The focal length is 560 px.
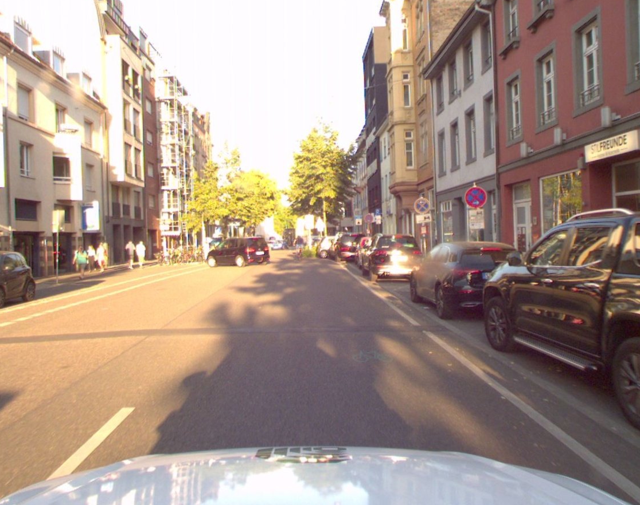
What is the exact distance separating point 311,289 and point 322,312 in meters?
4.97

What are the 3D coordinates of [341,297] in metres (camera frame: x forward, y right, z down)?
(14.21, 0.48, 1.12)

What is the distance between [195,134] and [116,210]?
3213 centimetres

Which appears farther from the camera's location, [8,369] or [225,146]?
[225,146]

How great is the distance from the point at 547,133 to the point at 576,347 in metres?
11.5

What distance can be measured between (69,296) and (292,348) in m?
12.6

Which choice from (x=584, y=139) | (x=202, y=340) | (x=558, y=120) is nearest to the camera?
(x=202, y=340)

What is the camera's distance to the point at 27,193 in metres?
25.7

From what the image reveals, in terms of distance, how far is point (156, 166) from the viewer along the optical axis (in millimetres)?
49490

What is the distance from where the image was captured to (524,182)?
18249mm

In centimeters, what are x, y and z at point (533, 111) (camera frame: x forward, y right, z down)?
(1669, 623, -414)

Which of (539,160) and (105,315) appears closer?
(105,315)

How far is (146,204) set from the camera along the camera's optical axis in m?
45.6

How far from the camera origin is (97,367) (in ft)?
21.8

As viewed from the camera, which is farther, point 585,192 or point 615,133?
point 585,192

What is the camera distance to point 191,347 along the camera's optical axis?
7.79 metres

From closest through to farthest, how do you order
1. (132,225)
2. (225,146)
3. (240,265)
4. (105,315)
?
(105,315), (240,265), (132,225), (225,146)

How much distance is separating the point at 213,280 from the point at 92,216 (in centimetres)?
1466

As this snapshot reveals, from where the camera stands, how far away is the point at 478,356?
7176mm

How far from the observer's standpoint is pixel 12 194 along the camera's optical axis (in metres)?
24.4

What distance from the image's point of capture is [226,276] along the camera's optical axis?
2292cm

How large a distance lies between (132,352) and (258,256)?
73.6 ft

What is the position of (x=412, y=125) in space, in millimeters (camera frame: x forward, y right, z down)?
(33364, 5360, -7533)
